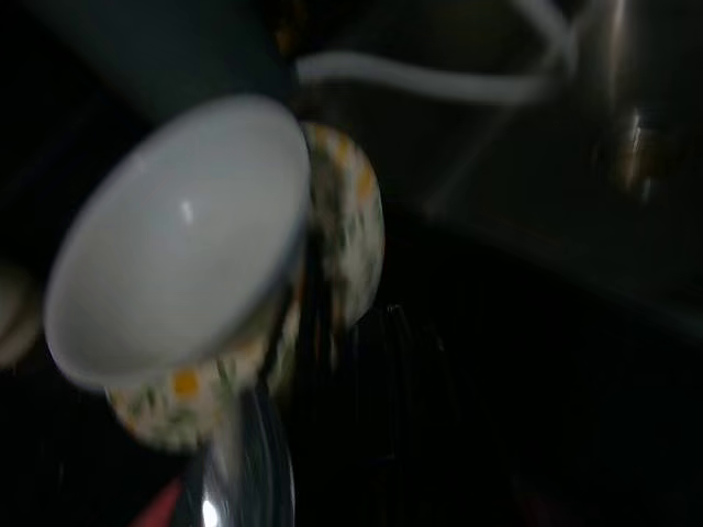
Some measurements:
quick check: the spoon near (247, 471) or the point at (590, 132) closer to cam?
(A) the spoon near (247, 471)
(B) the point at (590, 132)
A
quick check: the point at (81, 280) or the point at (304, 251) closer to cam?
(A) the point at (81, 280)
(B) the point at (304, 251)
B
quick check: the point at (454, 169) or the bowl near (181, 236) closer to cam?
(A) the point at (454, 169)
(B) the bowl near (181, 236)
B
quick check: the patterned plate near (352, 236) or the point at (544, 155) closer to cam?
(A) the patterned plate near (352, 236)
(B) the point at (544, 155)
A
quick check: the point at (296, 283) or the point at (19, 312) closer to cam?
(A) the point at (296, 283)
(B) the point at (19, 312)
A
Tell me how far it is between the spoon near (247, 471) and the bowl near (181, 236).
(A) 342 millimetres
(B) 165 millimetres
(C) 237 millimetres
B
